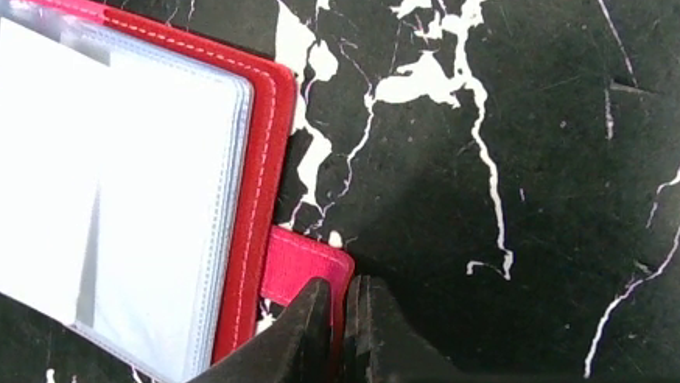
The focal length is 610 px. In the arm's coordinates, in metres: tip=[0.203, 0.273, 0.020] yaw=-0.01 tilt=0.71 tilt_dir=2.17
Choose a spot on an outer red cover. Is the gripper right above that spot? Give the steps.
Outer red cover: at (274, 89)
Going straight down, the gripper lands at: (347, 283)
Error right in the picture: about -0.017 m
Error up in the picture: about 0.047 m
Picture right, in the arm's axes = (cos(yaw), sin(yaw)) = (cos(-0.01), sin(-0.01)) = (1.000, -0.010)
Picture up, in the arm's axes = (-sin(yaw), cos(yaw)) = (0.010, 1.000)
Move = error right * picture right + error up * picture up = -0.017 * (1.000, -0.010) + 0.047 * (0.010, 1.000) = (-0.017, 0.047) m
New position = tip + move = (0.203, 0.273) + (-0.017, 0.047) = (0.186, 0.320) m
Length of the move = sqrt((-0.017)^2 + 0.047^2) = 0.050 m
Lined up (within 0.02 m)? 0.050 >= 0.02, so no
